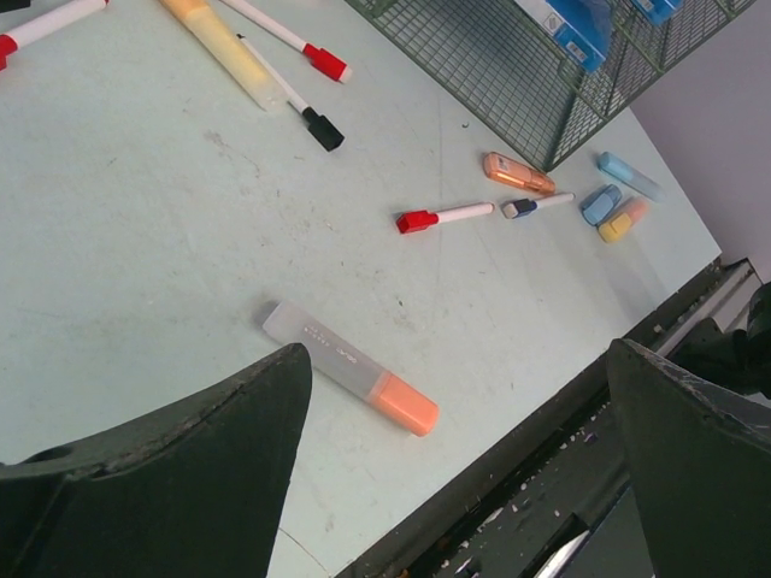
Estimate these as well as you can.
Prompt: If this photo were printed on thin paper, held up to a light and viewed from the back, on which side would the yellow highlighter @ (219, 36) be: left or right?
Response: Right

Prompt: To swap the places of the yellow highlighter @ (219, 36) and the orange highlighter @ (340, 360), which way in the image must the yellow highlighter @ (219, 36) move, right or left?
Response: Right

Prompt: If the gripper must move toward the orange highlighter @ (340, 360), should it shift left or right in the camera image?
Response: Left

